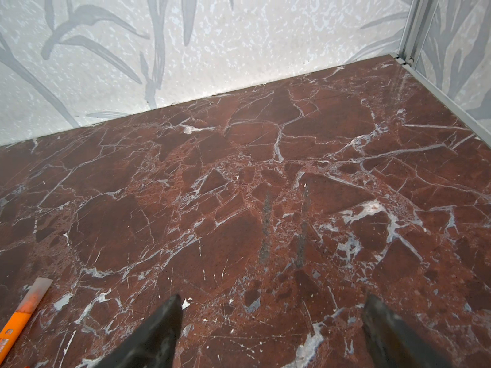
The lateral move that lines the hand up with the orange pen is 0.280 meters left.
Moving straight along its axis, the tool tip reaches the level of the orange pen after 0.102 meters.
